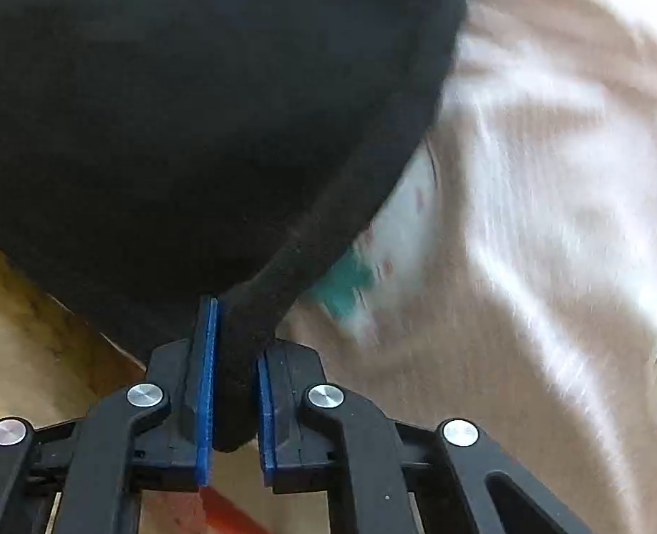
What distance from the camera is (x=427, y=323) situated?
0.145 meters

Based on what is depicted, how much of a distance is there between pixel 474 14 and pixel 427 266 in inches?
4.83

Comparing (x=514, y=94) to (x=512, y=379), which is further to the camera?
(x=514, y=94)

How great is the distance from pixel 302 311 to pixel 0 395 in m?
0.151

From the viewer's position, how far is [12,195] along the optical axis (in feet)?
0.586

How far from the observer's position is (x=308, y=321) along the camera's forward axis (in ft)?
0.493

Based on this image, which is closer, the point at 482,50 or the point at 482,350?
the point at 482,350

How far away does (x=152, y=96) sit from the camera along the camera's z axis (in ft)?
0.548

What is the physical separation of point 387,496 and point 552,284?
0.108 metres

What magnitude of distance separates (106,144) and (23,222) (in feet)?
0.210

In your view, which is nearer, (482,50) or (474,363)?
(474,363)

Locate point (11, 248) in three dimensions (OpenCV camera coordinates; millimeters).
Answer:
(-160, -4, 182)

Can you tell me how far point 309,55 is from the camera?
161mm

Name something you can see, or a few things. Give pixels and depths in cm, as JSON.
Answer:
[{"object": "sheet", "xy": [595, 88], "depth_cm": 15.8}]

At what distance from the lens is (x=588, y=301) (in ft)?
0.446

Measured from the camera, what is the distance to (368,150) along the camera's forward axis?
0.143 m

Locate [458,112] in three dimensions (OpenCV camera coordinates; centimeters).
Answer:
(5.1, -5.5, 15.2)

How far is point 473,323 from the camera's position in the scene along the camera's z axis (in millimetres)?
141
